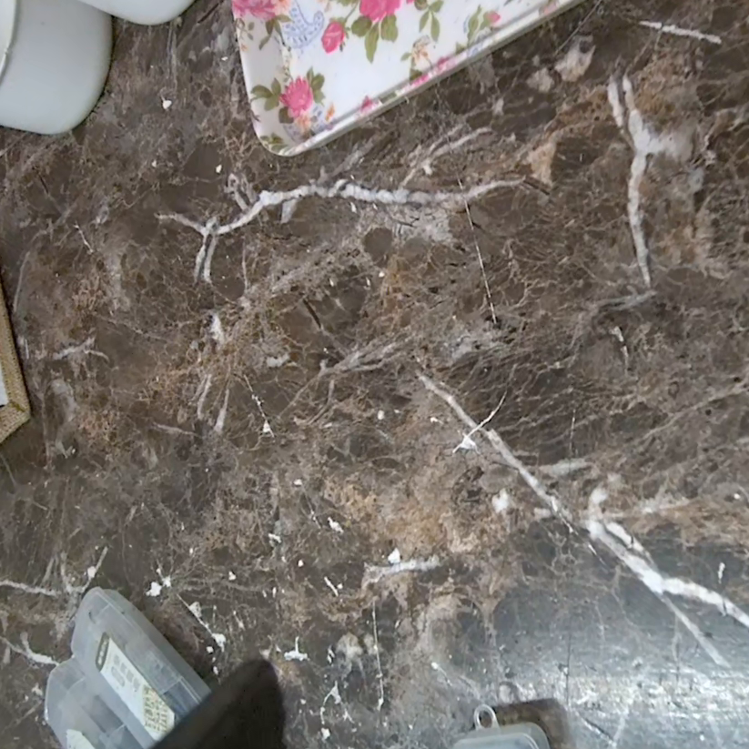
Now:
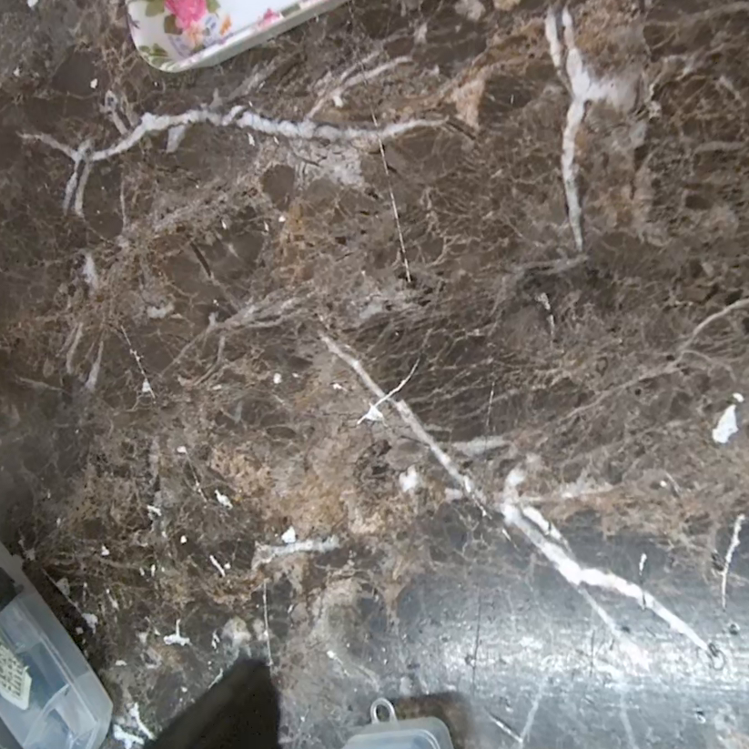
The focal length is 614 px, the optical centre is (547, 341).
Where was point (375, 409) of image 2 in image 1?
[468, 439]
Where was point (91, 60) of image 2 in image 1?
[216, 149]
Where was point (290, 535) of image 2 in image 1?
[396, 556]
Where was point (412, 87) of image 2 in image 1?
[492, 153]
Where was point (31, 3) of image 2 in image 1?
[166, 105]
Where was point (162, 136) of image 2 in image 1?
[277, 210]
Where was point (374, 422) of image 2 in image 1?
[468, 450]
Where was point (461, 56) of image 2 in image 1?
[534, 124]
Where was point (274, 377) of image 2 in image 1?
[378, 413]
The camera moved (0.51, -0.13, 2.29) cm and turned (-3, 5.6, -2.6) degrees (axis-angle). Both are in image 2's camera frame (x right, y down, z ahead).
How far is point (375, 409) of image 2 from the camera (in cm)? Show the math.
Match in image 1: (468, 439)
Lens distortion: small
Corrected for the turn = (468, 439) rotated by (3, -5.6, 2.6) degrees = (403, 403)
Disparity in x = 403 - 375 = 28 px
Pixels from centre = 403 - 547 = -144 px
Depth = (focal length × move right - pixels from centre × move ahead) / disparity = (614 × 0.51 - (-144) × 2.29) / 28 = (313.14 - (-329.76)) / 28 = 642.9 / 28 = 23.0 cm
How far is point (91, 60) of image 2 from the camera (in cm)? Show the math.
Match in image 1: (216, 149)
Lens distortion: small, but non-square pixels can throw off triangulation
Estimated depth ≈ 27.1 cm
